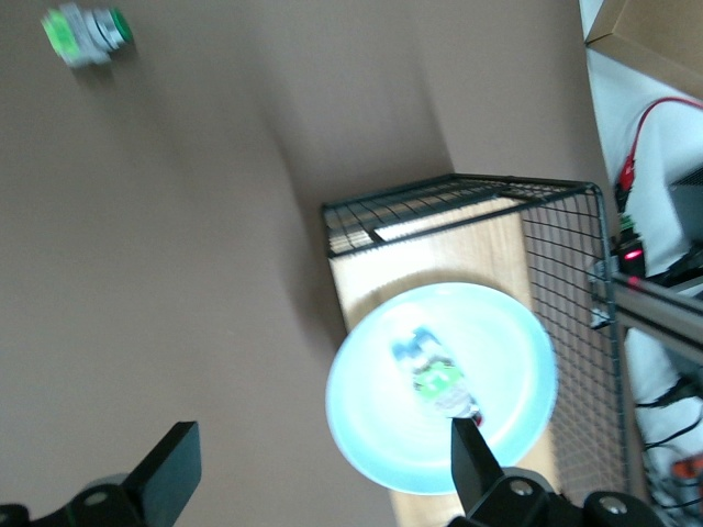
How far is the plastic bottle at (436, 377) from where the picture was taken? Tell me briefly.
I'd say 31.7 cm.
Do you think the spot at (519, 139) or the plate at (379, 401) is closer to the camera? Tell me briefly.
That's the plate at (379, 401).
Judge whether the spot at (14, 302) lies more than 100 cm away from the camera.
no
Is the spot at (446, 166) further away from the camera than the spot at (277, 511)?
no
camera to the green-and-white switch at (86, 33) distance pls
Tell me briefly.
Looks like 38.8 cm.
So how far away from us is the spot at (330, 367) in this picture? Tell me briefly.
Roughly 52.0 cm from the viewpoint.
